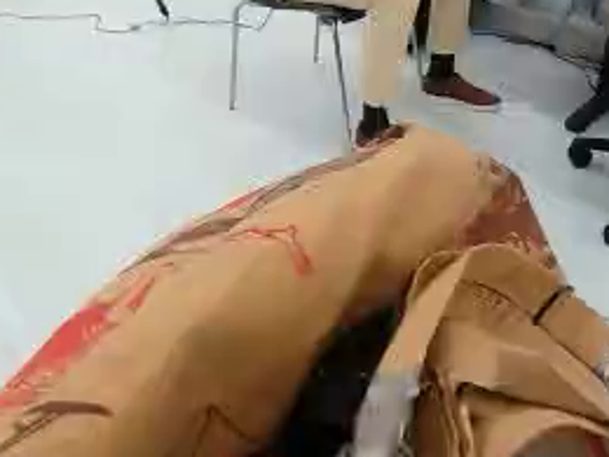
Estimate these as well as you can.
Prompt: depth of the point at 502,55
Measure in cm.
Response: 230.3 cm from the camera.

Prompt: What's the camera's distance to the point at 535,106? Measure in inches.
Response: Looks like 76.8 in.

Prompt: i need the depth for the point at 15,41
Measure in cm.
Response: 281.5 cm, roughly.

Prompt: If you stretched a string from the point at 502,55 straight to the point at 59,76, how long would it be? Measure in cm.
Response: Roughly 183.0 cm in a straight line.

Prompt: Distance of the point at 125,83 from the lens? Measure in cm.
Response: Roughly 237.0 cm from the viewpoint.

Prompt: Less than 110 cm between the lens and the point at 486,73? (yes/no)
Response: no

